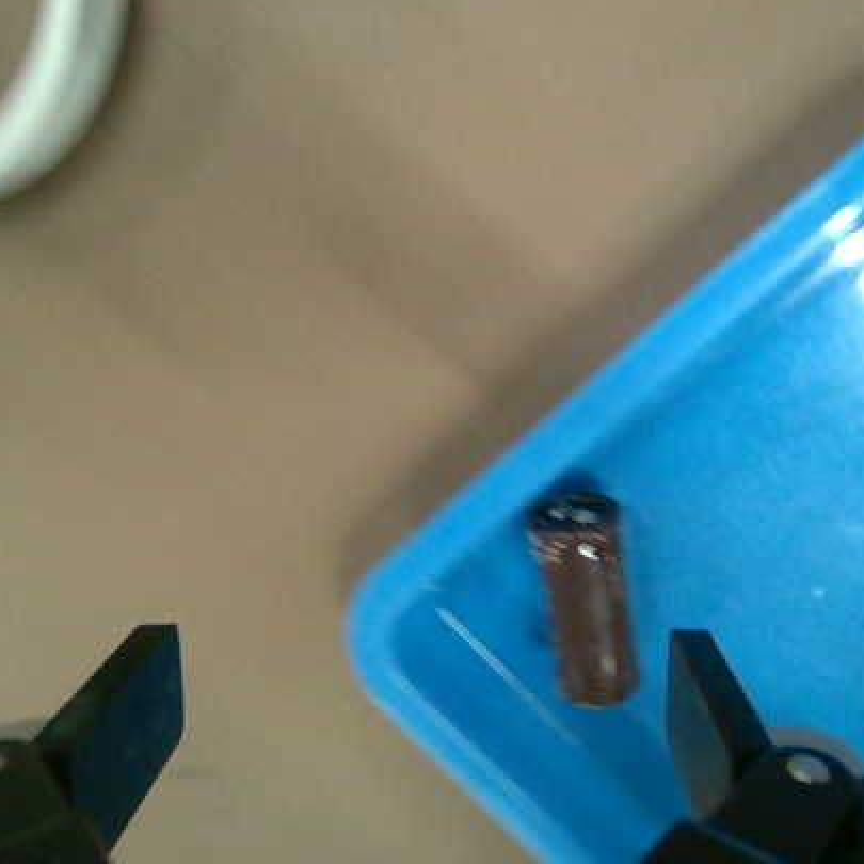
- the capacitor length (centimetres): 6.7
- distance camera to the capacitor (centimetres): 25.1
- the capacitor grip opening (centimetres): 2.4
